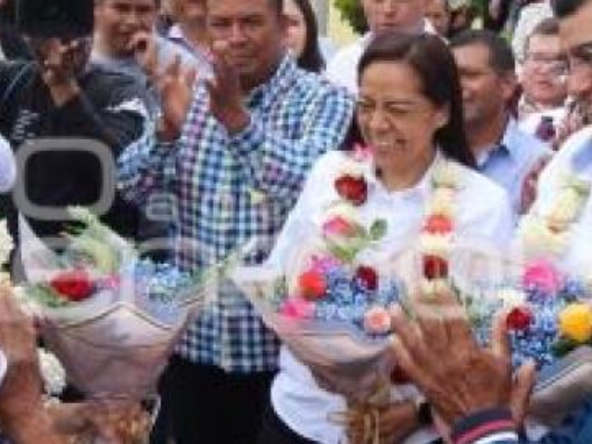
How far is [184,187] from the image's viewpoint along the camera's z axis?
10.8ft

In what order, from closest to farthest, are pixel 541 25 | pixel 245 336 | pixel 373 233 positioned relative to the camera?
pixel 373 233 → pixel 245 336 → pixel 541 25

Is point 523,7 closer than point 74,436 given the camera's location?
No

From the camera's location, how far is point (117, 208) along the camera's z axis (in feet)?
11.4

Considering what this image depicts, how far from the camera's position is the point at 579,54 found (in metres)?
2.80

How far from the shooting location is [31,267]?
2496mm

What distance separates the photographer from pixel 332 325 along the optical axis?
2.34 m

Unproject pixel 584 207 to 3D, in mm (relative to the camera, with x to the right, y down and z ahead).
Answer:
(749, -38, 2891)

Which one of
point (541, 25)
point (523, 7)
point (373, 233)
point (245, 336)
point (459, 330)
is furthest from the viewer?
point (523, 7)

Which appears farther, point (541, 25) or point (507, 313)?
point (541, 25)

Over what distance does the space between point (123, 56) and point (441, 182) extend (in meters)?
1.70

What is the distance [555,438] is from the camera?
2.20m

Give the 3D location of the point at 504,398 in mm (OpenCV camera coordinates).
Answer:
(385, 331, 2045)

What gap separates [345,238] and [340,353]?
1.23 feet

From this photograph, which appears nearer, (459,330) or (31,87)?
(459,330)

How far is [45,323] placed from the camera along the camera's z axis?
229 cm

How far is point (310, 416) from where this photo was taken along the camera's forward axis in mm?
2802

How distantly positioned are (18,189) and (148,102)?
549 mm

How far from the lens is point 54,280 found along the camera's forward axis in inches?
91.2

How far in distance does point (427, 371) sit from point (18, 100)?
2.30 metres

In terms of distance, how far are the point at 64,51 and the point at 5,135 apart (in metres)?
0.73

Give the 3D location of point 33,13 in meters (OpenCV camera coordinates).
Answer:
(-0.81, -0.65, 3.26)

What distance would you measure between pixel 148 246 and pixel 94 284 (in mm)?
899
